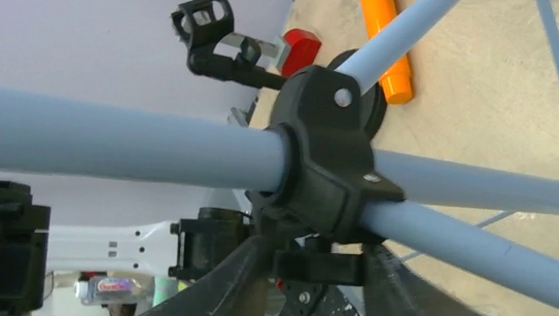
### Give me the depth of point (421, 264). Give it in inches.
15.4

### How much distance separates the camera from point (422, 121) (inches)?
16.2

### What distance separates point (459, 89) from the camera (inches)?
14.9

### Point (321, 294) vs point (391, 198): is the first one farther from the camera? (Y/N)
Y.

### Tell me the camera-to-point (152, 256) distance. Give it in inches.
19.1

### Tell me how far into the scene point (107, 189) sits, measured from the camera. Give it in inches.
30.6

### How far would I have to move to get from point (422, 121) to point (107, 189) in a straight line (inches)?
22.3

